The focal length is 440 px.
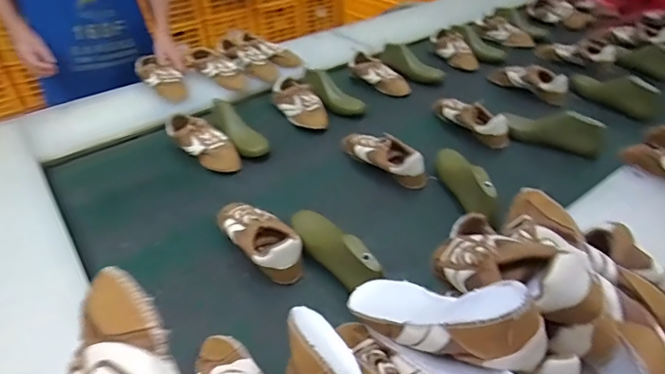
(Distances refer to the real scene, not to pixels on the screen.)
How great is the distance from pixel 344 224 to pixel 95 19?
94.0 cm

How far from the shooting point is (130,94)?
1201 mm

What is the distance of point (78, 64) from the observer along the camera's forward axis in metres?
1.25

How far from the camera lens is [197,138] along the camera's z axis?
1.01 meters

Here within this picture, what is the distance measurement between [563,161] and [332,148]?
0.52m

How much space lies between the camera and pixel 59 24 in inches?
47.37

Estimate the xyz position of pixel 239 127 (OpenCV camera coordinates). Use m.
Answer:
(-0.222, -0.142, 1.054)

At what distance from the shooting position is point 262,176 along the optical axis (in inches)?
37.90

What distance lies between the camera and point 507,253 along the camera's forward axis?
49.4 cm

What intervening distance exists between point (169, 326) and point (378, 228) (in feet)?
1.31

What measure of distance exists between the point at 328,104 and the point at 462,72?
1.640 ft

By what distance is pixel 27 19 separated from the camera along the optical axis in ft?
3.92

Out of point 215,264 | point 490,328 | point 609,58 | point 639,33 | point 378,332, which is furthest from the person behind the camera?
point 639,33

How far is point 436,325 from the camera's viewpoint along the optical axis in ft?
1.38

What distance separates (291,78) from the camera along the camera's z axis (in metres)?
1.24

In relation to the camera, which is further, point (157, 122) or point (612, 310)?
point (157, 122)

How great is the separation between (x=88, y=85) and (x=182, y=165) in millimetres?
514

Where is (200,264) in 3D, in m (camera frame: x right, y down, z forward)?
(-0.232, 0.135, 0.772)

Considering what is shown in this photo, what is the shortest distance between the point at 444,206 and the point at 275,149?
418 mm

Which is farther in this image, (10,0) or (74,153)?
(10,0)

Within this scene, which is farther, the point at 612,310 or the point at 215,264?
the point at 215,264

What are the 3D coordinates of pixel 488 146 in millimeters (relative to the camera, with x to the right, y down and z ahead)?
(366, -94, 1029)

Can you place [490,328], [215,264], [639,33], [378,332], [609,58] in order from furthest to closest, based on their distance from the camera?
[639,33]
[609,58]
[215,264]
[378,332]
[490,328]
